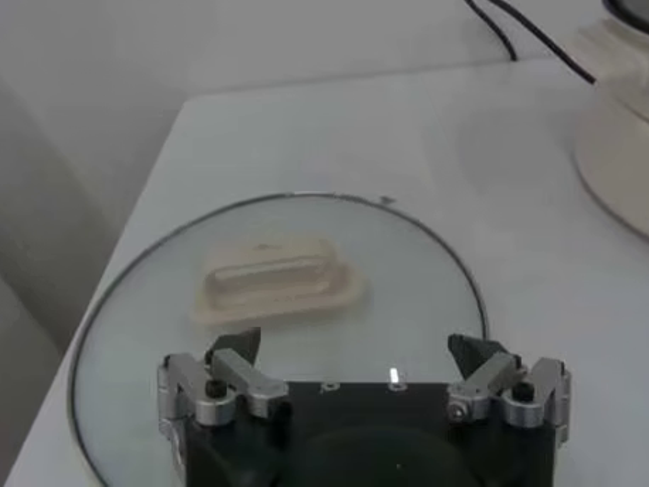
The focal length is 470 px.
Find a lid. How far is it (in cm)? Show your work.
Position in the image: (367, 341)
Edge pixels: (69, 394), (452, 251)
Size in pixels = sqrt((452 - 69)^2 + (394 - 251)^2) = 409 px
Real size ≈ 28.1 cm
Distance = focal length * real size / size in pixels = 470 * 28.1 / 409 = 32.3 cm
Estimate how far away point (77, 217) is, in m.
0.723
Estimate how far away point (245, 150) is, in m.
0.514
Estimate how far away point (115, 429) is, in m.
0.274
